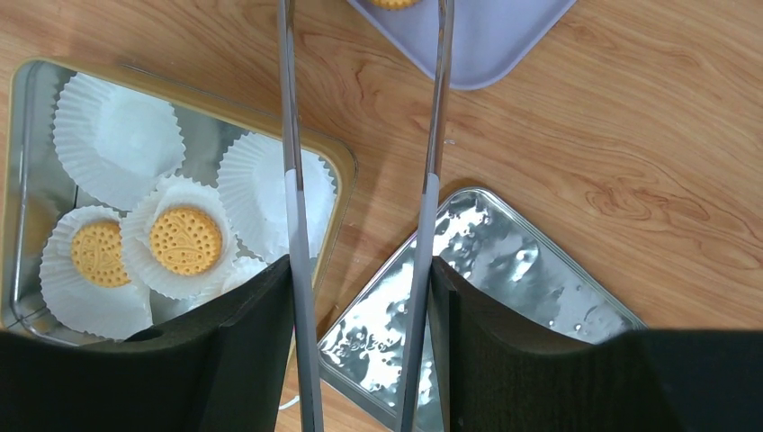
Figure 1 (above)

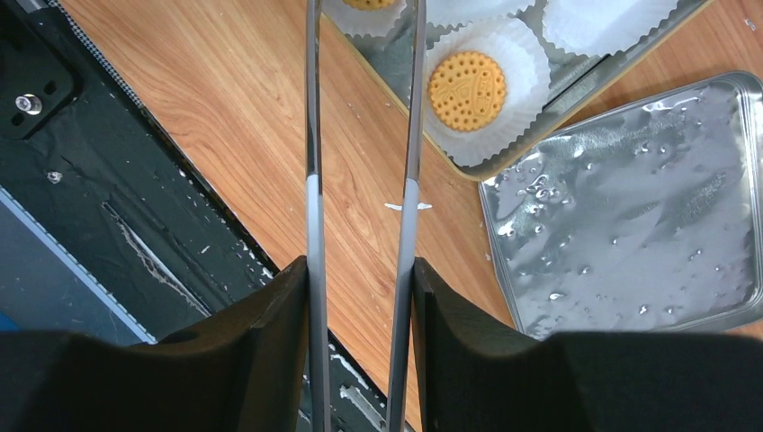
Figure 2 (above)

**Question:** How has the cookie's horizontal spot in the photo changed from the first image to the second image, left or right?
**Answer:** right

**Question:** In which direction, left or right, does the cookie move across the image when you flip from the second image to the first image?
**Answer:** left

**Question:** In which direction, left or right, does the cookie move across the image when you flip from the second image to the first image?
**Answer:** left

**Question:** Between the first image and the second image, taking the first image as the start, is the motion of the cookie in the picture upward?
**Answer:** yes

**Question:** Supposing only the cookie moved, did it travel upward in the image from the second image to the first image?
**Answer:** no

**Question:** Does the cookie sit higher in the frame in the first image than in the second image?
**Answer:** no

